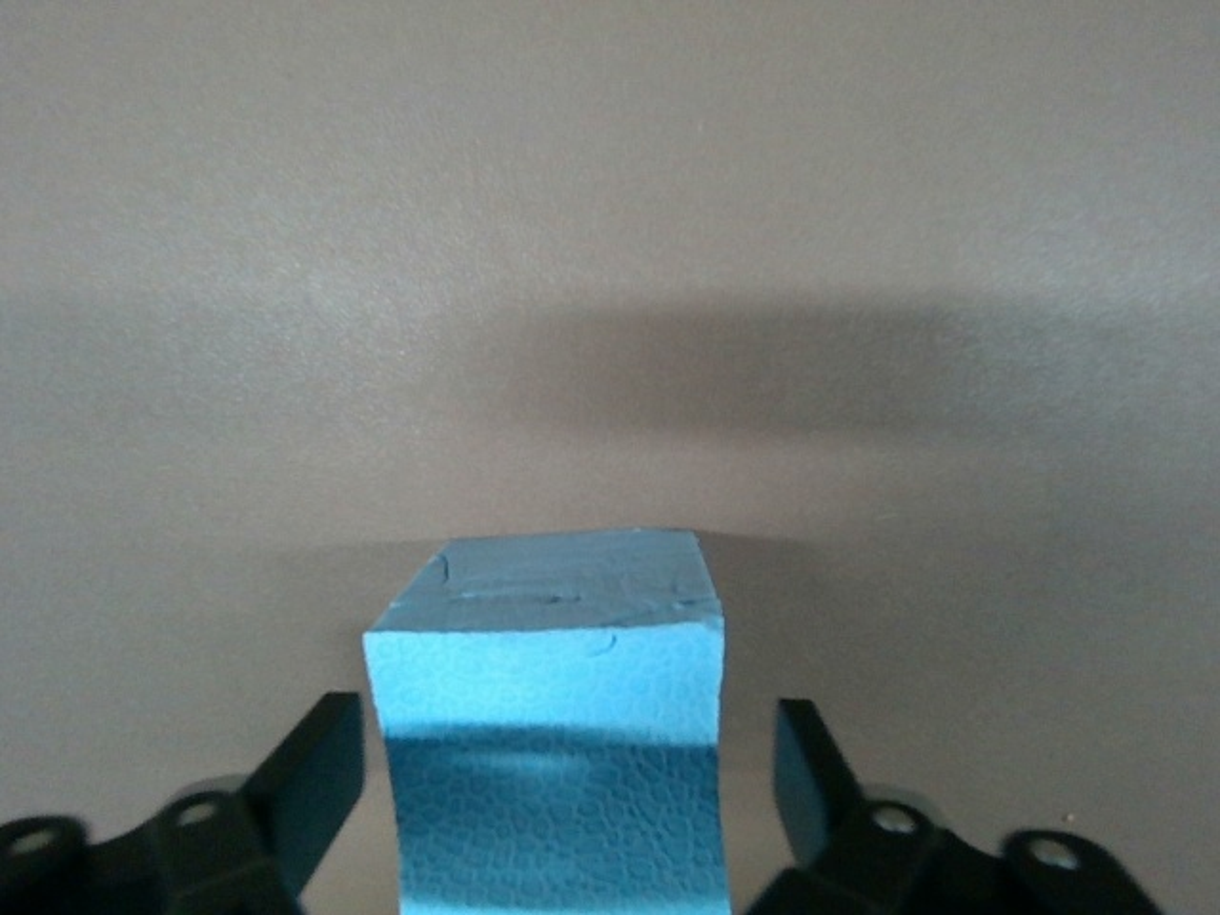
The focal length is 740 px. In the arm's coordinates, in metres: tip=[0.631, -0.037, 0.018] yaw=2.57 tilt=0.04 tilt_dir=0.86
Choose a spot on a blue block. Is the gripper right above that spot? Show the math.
Blue block: at (549, 734)
Spot straight below the gripper: (569, 745)
Offset right in the image ~ 0.000 m
Offset up in the image ~ 0.026 m
Image right, in the arm's axes = (cos(yaw), sin(yaw)) = (cos(2.57), sin(2.57)) = (-0.841, 0.541)
Image up, in the arm's axes = (-sin(yaw), cos(yaw)) = (-0.541, -0.841)
Move = offset right * image right + offset up * image up = 0.000 * (-0.841, 0.541) + 0.026 * (-0.541, -0.841) = (-0.014, -0.022) m
Target = tip + move = (0.631, -0.037) + (-0.014, -0.022) = (0.617, -0.059) m
Distance to move = sqrt((-0.014)**2 + (-0.022)**2) = 0.026 m
Lined up (within 0.02 m)? 0.026 >= 0.02, so no
